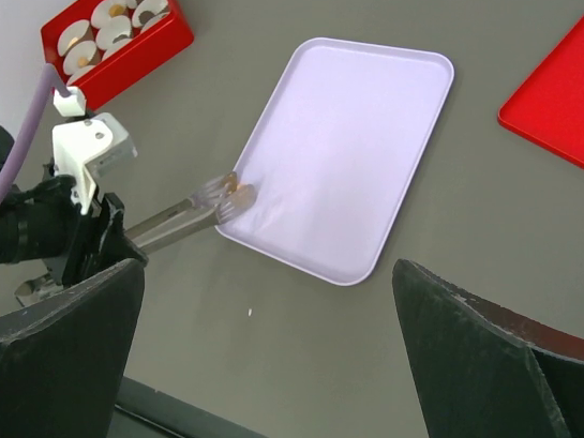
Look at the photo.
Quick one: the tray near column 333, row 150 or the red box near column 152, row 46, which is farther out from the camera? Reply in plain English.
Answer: Of the red box near column 152, row 46 and the tray near column 333, row 150, the more distant from the viewpoint is the red box.
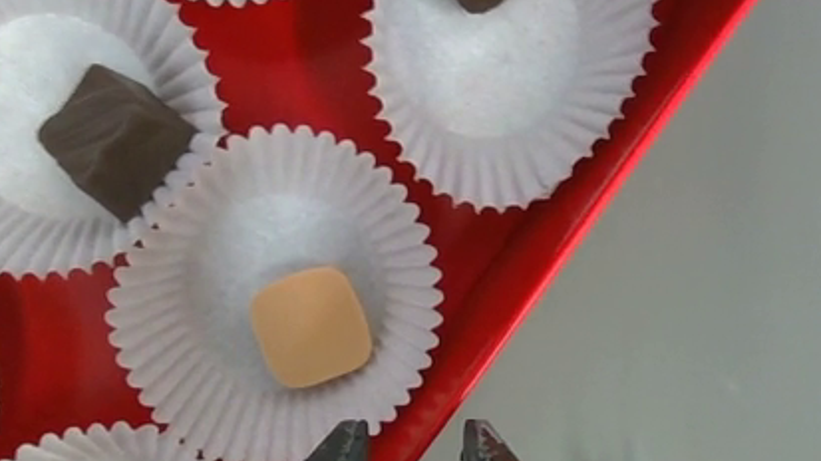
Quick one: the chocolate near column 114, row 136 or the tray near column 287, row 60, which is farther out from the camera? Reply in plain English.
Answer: Of the tray near column 287, row 60 and the chocolate near column 114, row 136, the more distant from the viewpoint is the tray.
